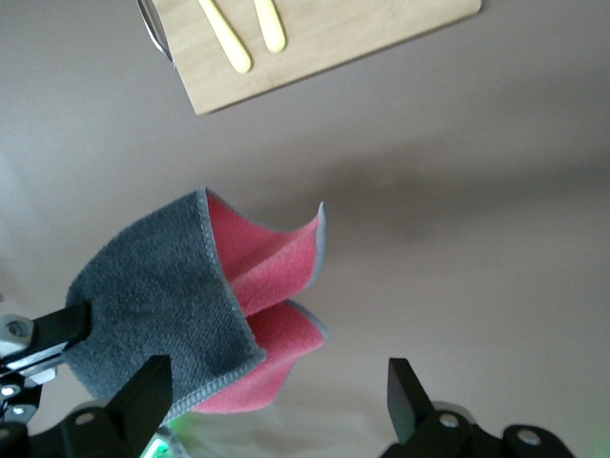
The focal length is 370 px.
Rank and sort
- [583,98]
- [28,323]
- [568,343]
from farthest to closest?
1. [568,343]
2. [583,98]
3. [28,323]

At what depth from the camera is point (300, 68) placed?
0.402 m

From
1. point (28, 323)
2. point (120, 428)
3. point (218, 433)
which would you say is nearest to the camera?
point (120, 428)

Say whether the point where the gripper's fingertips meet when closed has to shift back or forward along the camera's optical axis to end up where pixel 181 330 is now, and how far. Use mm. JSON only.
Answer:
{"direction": "forward", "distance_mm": 23}

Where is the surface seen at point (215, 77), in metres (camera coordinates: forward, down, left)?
(0.433, -0.180, 0.108)

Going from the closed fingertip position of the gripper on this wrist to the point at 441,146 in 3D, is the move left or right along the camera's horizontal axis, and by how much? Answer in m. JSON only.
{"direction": "right", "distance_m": 0.158}

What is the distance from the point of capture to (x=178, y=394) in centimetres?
18.3

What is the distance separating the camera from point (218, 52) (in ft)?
1.374

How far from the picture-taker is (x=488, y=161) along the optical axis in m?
0.394

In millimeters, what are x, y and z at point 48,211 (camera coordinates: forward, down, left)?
(648, -34, 460)

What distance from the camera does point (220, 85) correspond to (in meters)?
0.435

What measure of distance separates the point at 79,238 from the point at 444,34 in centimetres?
64.8

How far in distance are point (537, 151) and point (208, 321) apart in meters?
0.364

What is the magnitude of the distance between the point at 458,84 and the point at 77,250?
0.673m

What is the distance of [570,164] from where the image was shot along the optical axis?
0.370m

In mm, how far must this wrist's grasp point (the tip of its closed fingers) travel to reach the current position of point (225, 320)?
43

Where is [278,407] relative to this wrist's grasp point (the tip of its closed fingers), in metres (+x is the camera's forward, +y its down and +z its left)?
(0.523, 0.272, 0.043)

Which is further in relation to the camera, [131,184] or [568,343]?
[131,184]

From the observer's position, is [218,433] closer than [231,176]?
No

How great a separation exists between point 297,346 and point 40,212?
0.640 meters

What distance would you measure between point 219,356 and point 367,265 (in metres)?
0.334

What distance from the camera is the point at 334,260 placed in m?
0.509

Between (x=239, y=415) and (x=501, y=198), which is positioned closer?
(x=501, y=198)

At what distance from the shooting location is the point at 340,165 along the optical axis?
44.8 centimetres

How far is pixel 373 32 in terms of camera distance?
0.366 meters

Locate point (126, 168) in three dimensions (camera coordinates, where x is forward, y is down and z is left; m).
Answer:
(0.550, -0.093, 0.272)

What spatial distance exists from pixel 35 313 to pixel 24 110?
473 millimetres
